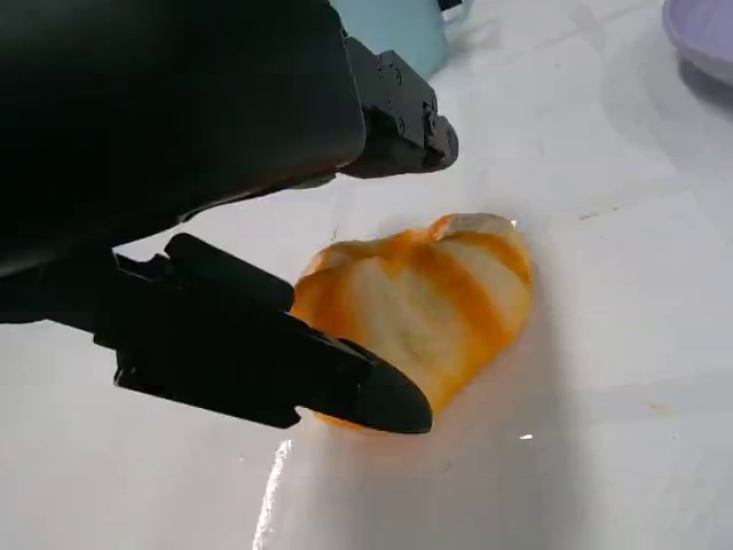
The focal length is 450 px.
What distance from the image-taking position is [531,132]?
0.258m

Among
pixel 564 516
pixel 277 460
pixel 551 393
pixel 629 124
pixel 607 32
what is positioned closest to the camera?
pixel 564 516

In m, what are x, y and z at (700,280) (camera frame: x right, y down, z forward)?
(0.115, 0.001, 0.156)

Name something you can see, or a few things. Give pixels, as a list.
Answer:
- orange-striped round bread roll (430, 303)

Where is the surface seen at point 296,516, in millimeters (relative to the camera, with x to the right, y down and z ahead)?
(-28, 89, 166)

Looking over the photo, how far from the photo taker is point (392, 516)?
0.150m

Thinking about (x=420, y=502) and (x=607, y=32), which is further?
(x=607, y=32)

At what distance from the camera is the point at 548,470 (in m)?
0.137

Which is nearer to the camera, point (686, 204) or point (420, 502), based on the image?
point (420, 502)

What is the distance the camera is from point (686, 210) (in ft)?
0.579

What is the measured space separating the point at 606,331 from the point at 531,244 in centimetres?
5.7

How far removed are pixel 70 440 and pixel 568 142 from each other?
13.39 inches

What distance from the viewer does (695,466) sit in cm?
12.1

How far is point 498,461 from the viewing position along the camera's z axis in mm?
146

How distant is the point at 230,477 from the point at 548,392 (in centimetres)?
13.9

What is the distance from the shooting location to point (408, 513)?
14.8cm

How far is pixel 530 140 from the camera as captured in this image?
25.4 centimetres

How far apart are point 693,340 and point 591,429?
0.145 feet
